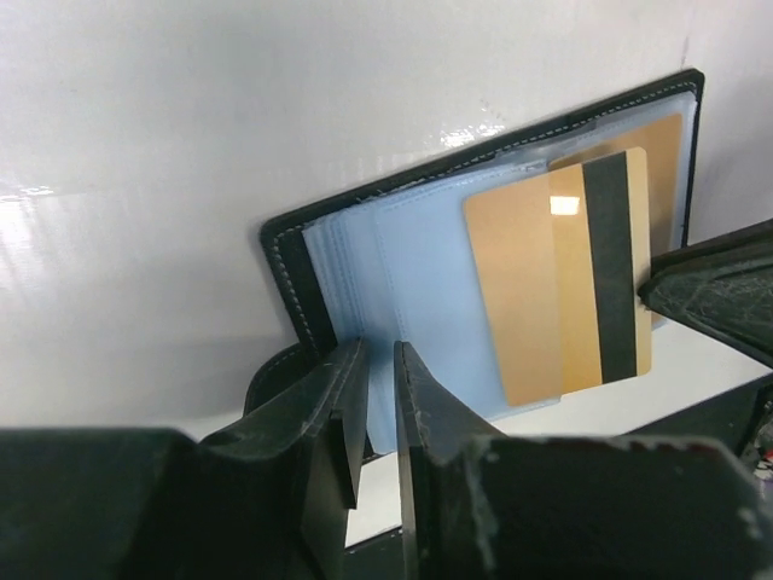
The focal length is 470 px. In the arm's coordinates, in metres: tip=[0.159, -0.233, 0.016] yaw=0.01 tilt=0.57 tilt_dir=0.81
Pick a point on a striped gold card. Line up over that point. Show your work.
Striped gold card: pixel (568, 278)
Spot straight below the gripper: (375, 343)
Offset right in the picture ≈ 0.063 m
Offset up in the picture ≈ 0.016 m
Picture right, in the arm's axes = (cos(yaw), sin(yaw)) = (cos(0.01), sin(0.01)) = (1.000, 0.010)
Picture up, in the arm's axes = (-sin(yaw), cos(yaw)) = (-0.010, 1.000)
Move = offset right × picture right + offset up × picture up = 0.063 × (1.000, 0.010) + 0.016 × (-0.010, 1.000) = (0.063, 0.017) m
Goal = tip + move = (0.159, -0.233) + (0.063, 0.017) = (0.222, -0.216) m
Length of the move = √(0.063² + 0.017²) = 0.065 m
Lined up to begin with (within 0.02 m)? 0.065 ≥ 0.02, so no
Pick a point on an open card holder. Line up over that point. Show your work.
Open card holder: pixel (424, 290)
Spot straight below the gripper: (375, 343)
Offset right in the picture ≈ 0.016 m
Offset up in the picture ≈ 0.017 m
Picture right, in the arm's axes = (cos(yaw), sin(yaw)) = (cos(0.01), sin(0.01)) = (1.000, 0.010)
Picture up, in the arm's axes = (-sin(yaw), cos(yaw)) = (-0.010, 1.000)
Move = offset right × picture right + offset up × picture up = 0.016 × (1.000, 0.010) + 0.017 × (-0.010, 1.000) = (0.016, 0.017) m
Goal = tip + move = (0.159, -0.233) + (0.016, 0.017) = (0.175, -0.216) m
Length of the move = √(0.016² + 0.017²) = 0.023 m
Lined up to begin with (within 0.02 m)? 0.023 ≥ 0.02, so no
